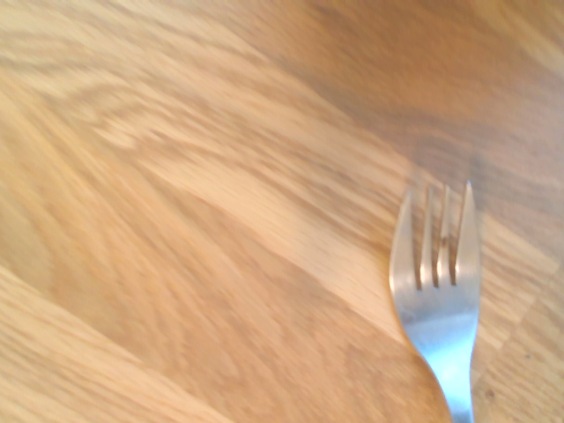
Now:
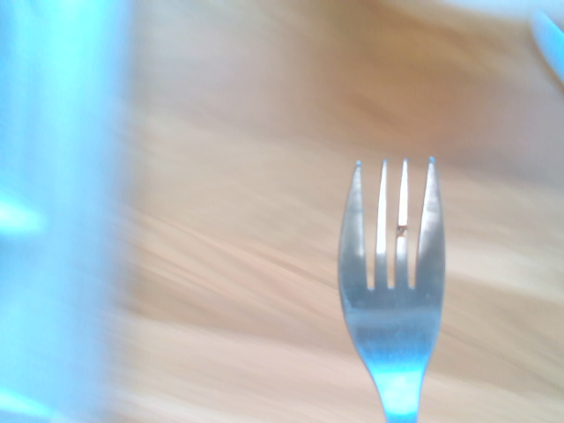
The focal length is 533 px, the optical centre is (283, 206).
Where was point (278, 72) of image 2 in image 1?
out of view
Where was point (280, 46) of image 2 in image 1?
out of view
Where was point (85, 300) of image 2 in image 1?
out of view
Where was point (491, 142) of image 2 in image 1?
[447, 135]
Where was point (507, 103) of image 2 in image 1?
[494, 88]
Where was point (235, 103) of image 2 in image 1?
out of view
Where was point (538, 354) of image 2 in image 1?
out of view
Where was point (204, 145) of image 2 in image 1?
out of view
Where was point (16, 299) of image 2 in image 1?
out of view
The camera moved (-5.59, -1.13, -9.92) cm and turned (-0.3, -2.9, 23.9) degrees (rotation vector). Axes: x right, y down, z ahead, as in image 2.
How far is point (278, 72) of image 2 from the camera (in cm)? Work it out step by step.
Same point in image 1: out of view, so can't triangulate
Depth by eye ≈ 26.4 cm
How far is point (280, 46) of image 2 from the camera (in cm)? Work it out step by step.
Same point in image 1: out of view, so can't triangulate
Depth by eye ≈ 26.3 cm
